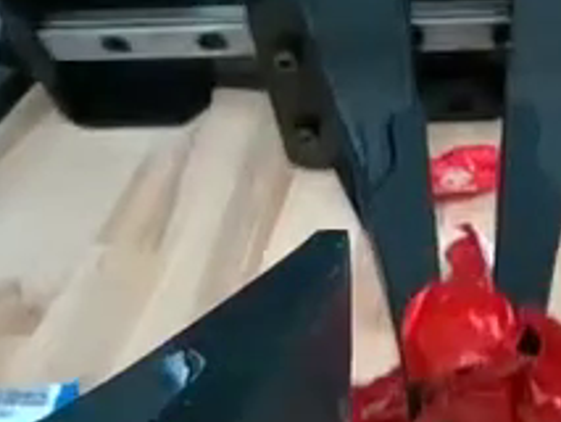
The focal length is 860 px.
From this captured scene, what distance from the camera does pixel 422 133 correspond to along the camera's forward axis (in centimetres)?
14.3

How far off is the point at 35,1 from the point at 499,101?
96 millimetres

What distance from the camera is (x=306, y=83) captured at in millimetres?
164

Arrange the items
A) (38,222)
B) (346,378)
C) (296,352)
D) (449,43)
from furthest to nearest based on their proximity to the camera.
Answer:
(38,222) > (449,43) > (346,378) > (296,352)

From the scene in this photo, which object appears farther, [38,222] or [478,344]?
[38,222]

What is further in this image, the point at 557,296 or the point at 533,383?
the point at 557,296

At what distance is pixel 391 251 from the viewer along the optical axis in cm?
13.6

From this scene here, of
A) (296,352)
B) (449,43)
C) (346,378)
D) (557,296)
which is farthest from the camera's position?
(557,296)

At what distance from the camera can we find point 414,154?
142mm

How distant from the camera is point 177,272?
444mm

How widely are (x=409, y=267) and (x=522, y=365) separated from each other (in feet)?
0.097

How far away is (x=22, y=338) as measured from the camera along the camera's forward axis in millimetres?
420

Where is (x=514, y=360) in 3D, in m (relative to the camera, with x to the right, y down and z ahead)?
(0.030, 0.019, 0.109)

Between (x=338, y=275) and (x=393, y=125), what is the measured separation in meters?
0.057

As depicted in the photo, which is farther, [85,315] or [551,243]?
[85,315]

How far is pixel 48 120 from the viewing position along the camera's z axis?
0.554m

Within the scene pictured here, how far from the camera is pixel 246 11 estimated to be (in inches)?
6.19

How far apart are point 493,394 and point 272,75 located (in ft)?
0.265

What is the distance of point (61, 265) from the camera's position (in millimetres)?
454

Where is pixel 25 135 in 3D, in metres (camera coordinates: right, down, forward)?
(-0.147, -0.046, 0.543)

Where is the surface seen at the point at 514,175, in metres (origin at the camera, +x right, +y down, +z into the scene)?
(0.038, -0.006, 0.136)

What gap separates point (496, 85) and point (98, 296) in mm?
297
